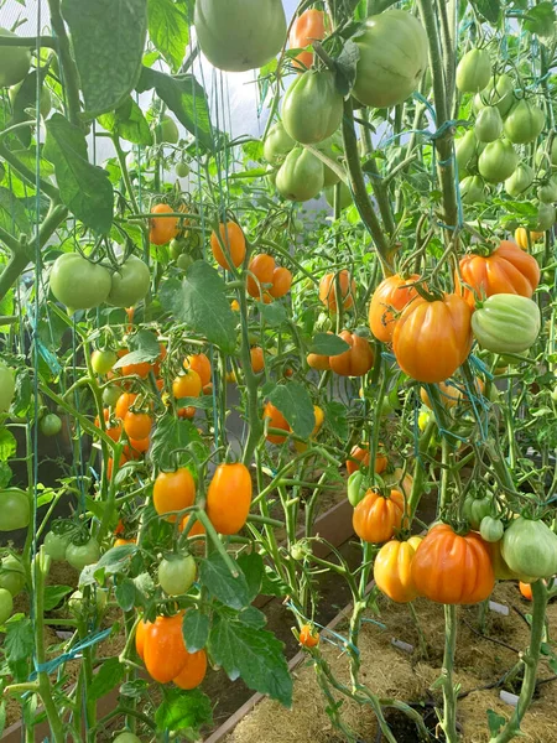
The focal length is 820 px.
Estimate the camera's range to the green tomato seen at 390,58.
[A] 35 centimeters
[B] 151 centimeters
[C] 73 centimeters
[D] 311 centimeters
=> C
Is the ripe tomato seen at 433,337 nearer than 40 centimeters to the camera or not?
[A] Yes
[B] No
=> B
is the point at 453,518 nearer to camera compared to the point at 56,152
[A] Yes
[B] No
=> B
How far from the camera would you say the green leaf seen at 78,175 is?
[A] 74 centimeters
[B] 174 centimeters
[C] 48 centimeters
[D] 113 centimeters
=> A
Find the distance between the green leaf seen at 78,175 and the ripe tomato seen at 433,337.
[A] 37 centimeters
[B] 26 centimeters
=> A
